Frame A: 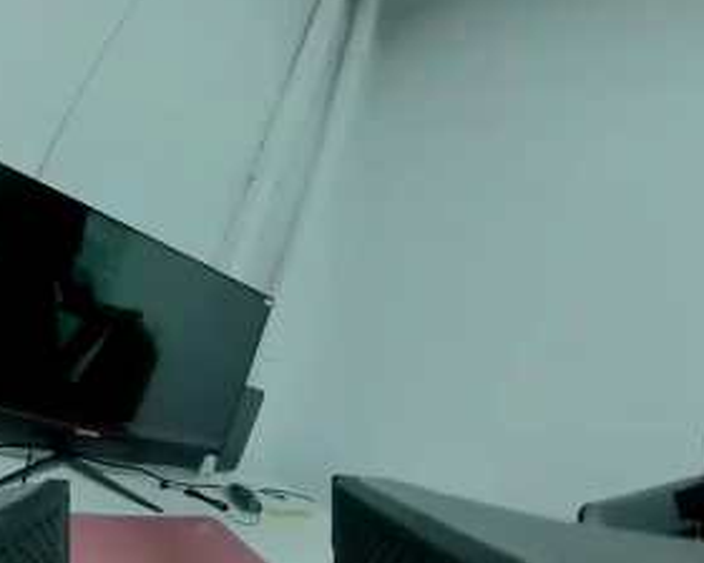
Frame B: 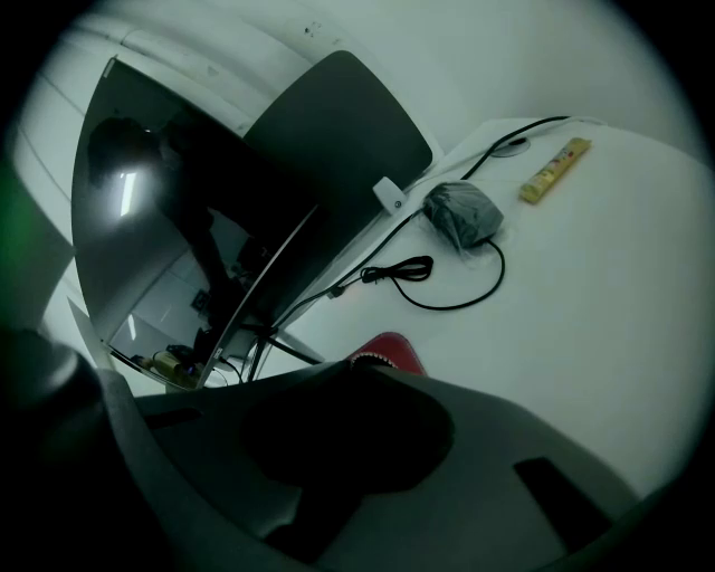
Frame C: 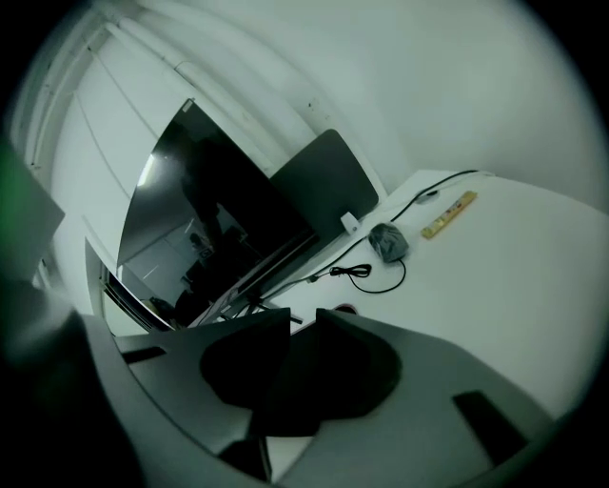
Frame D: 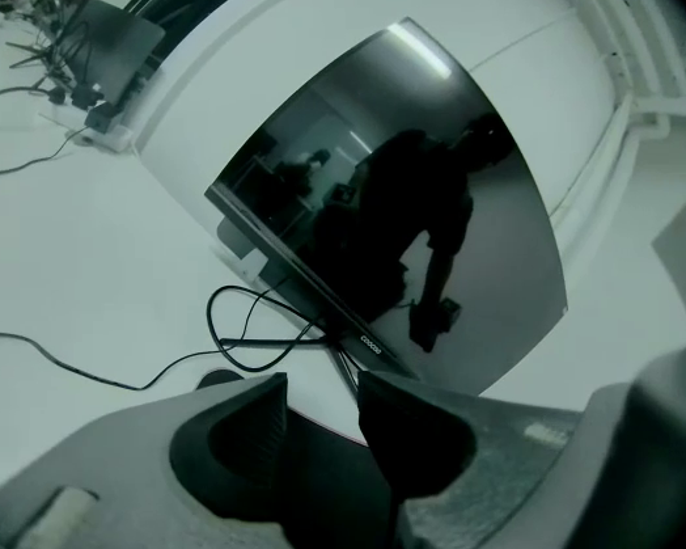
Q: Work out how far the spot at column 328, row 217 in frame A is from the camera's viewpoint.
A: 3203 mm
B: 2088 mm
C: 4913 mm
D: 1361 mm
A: D
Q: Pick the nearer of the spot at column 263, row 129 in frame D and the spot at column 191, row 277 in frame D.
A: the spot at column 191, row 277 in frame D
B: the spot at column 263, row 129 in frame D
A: B
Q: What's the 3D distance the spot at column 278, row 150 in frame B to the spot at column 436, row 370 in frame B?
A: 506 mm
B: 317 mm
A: B
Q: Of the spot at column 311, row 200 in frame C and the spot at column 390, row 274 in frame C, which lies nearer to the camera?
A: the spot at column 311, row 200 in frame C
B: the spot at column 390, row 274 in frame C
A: B
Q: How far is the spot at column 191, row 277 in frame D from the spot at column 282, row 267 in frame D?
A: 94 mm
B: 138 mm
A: B
